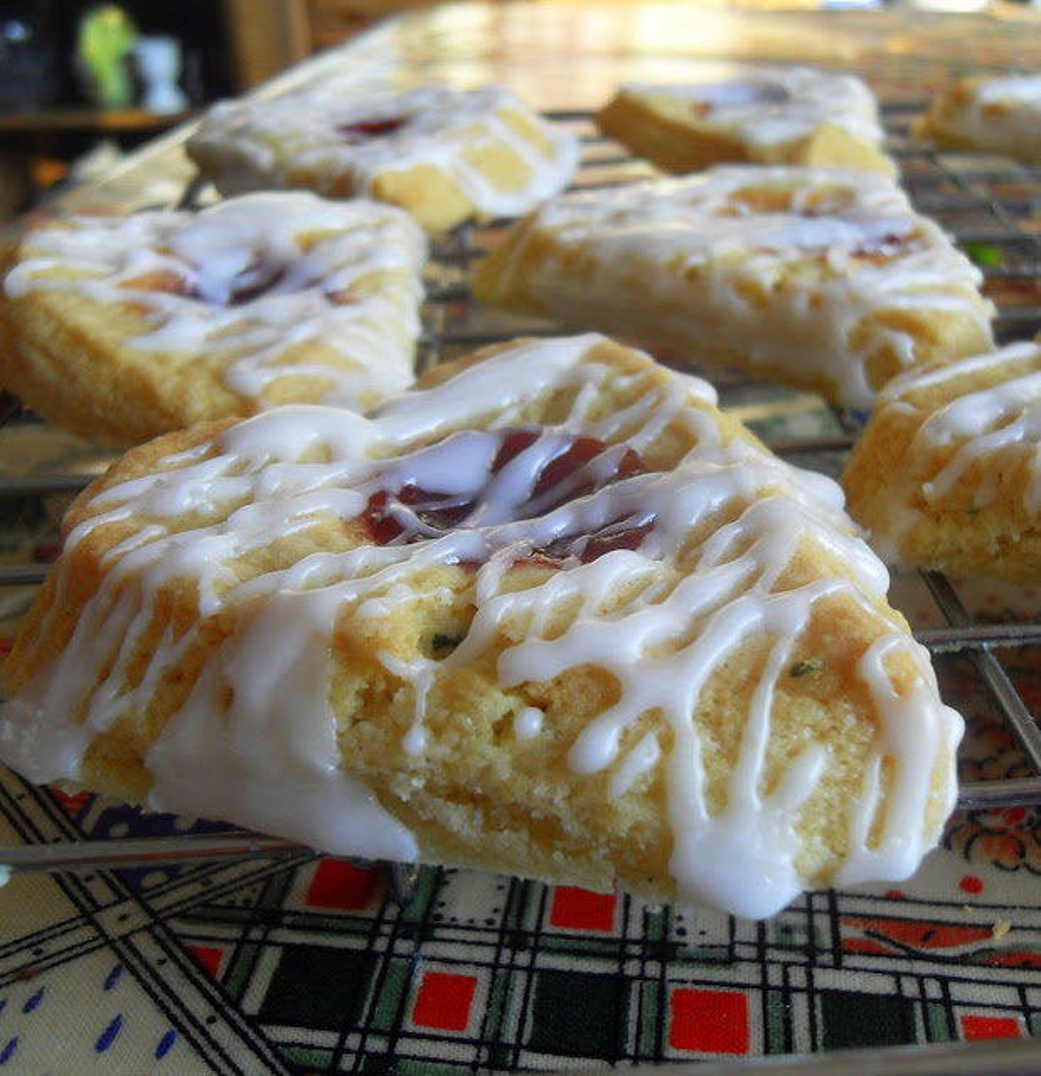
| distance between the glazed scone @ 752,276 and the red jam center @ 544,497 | 68 mm |
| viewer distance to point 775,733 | 159 mm |
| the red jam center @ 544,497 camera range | 184 mm |
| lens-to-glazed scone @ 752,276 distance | 237 mm |
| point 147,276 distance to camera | 234 mm |
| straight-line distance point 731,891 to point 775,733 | 15 mm |
